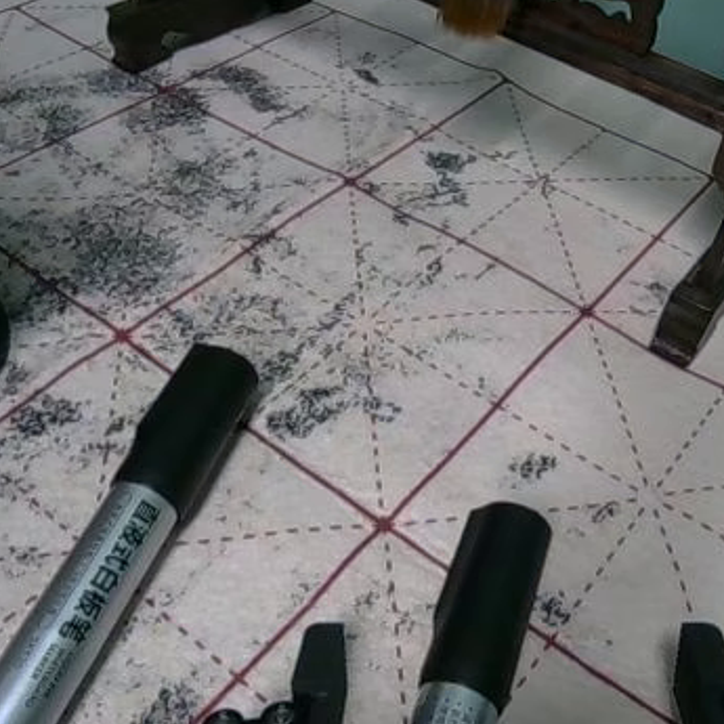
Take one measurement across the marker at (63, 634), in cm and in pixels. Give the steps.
True span ~ 1.6 cm
Edge pixels: (31, 614), (97, 656)
Apparent span = sqrt((97 - 31)**2 + (656 - 614)**2) = 78 px
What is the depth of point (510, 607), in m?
0.178
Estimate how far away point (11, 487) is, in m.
0.203
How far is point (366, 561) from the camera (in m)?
0.199
